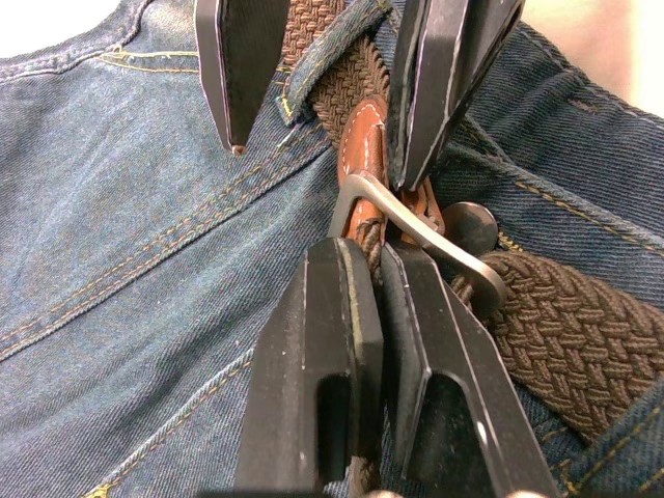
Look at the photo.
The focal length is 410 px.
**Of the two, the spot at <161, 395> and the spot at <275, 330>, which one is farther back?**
The spot at <161, 395>

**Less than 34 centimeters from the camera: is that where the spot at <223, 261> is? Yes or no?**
Yes

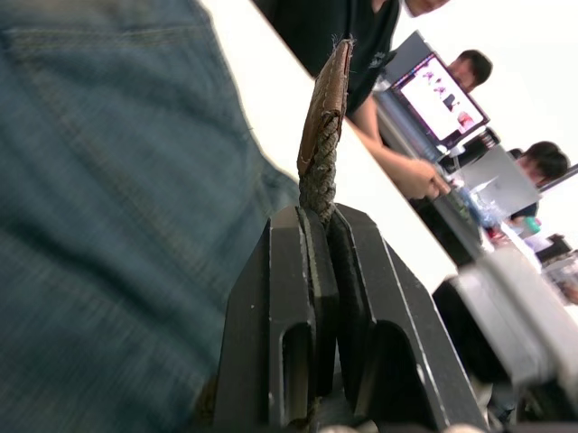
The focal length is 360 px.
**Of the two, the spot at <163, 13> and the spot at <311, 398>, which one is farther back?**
The spot at <163, 13>

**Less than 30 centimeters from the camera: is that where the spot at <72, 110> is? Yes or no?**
Yes

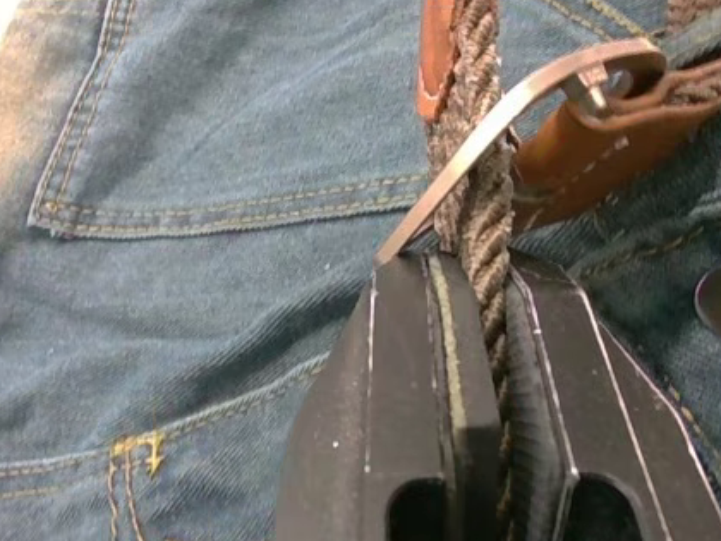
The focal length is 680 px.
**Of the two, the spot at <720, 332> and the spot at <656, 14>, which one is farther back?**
The spot at <656, 14>

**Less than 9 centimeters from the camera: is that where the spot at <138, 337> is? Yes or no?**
No

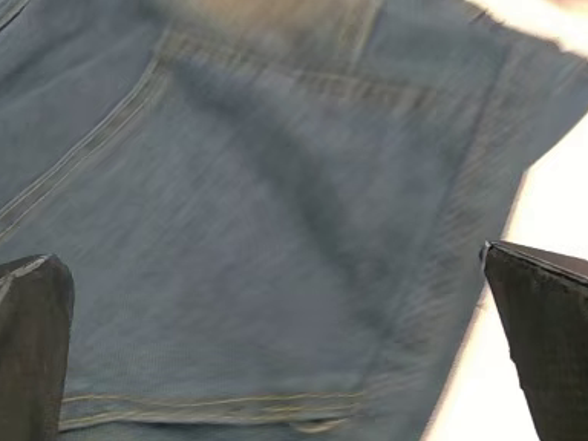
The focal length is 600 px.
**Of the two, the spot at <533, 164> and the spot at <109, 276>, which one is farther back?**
The spot at <533, 164>

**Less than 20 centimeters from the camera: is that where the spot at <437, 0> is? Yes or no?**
No

